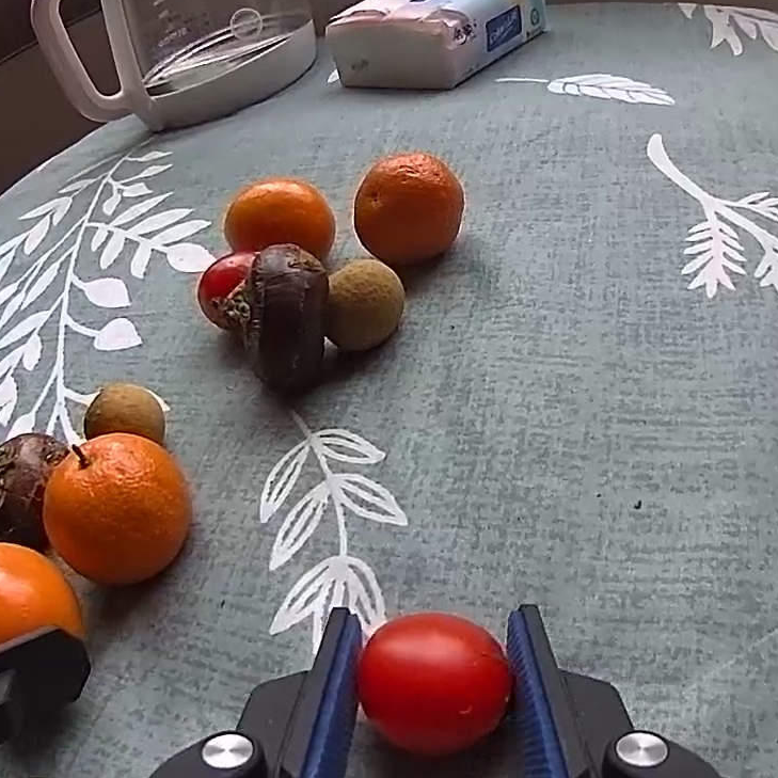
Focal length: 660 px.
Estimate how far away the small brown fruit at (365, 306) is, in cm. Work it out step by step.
Real span ≈ 2.7 cm
Opposite edges: (363, 350), (368, 258)
Span in the image = √((368 − 363)² + (350 − 258)²) = 92 px
Distance from the camera = focal length × real span / span in the image = 660 × 2.7 / 92 = 19.4 cm
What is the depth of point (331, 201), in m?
0.264
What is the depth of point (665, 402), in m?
0.161
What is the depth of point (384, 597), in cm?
14.3
